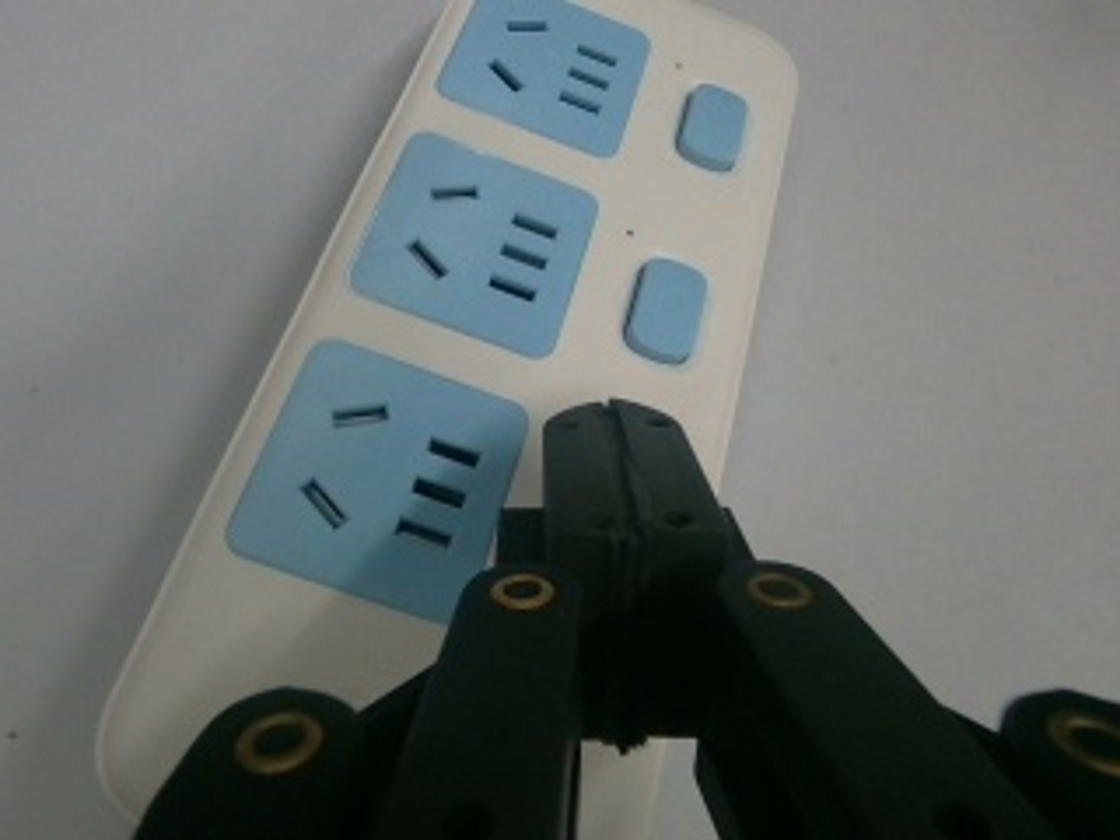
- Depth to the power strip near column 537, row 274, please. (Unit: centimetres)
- 12.5 centimetres
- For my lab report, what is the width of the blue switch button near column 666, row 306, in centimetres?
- 1.2 centimetres
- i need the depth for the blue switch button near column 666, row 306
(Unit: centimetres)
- 12.6 centimetres
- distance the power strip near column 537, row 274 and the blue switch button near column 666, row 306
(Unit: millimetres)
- 22 millimetres
